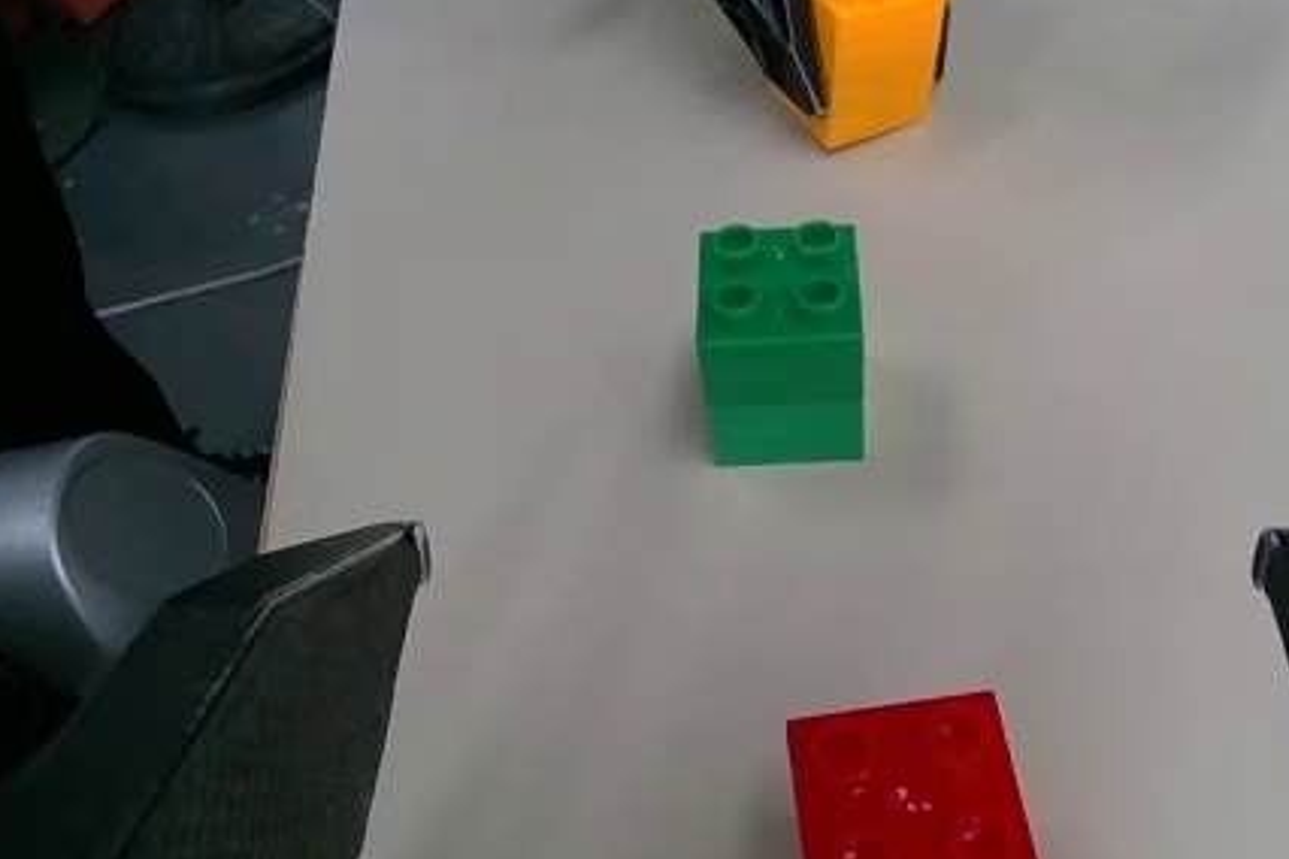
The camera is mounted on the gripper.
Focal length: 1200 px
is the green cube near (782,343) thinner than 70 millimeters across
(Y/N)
Y

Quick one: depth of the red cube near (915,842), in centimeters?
15.5

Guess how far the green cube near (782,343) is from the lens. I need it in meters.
0.213

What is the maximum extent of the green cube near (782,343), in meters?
0.046

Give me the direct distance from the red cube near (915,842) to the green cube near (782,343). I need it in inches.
3.6

